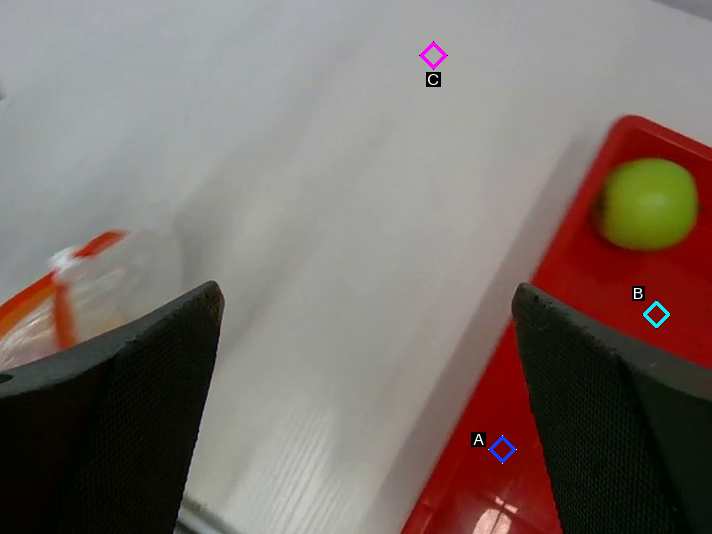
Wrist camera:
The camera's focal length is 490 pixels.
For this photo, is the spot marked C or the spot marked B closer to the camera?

the spot marked B

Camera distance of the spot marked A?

38.1 centimeters

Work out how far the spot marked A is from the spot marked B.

18.4 centimeters

